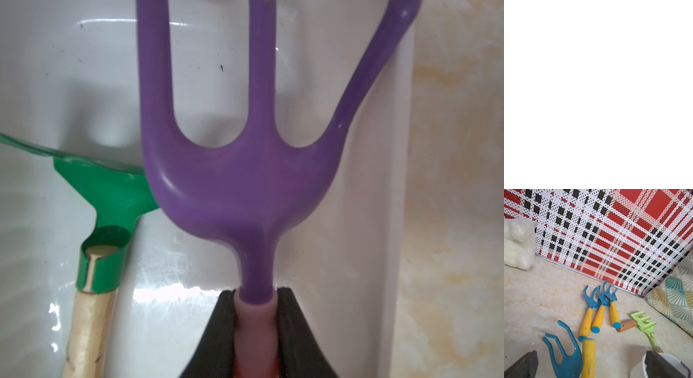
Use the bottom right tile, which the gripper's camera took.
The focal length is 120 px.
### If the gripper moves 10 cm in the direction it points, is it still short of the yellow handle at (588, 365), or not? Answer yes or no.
No

